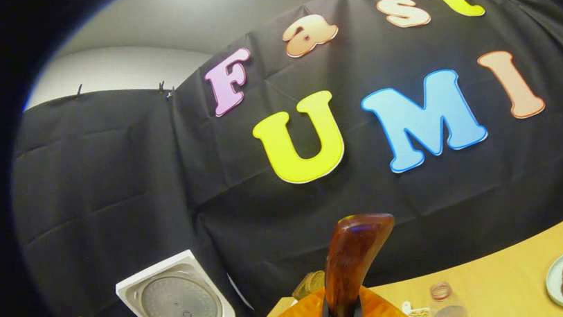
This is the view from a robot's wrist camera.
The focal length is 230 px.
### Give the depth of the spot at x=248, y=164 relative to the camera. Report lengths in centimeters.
Around 85.8 cm.

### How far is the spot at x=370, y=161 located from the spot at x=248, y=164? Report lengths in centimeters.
About 45.1 cm.

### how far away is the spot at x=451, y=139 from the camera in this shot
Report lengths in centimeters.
It's 50.4 cm away.

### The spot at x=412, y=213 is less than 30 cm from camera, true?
no

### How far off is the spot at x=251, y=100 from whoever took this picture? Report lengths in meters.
About 0.872 m.

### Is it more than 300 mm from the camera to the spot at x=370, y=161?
yes

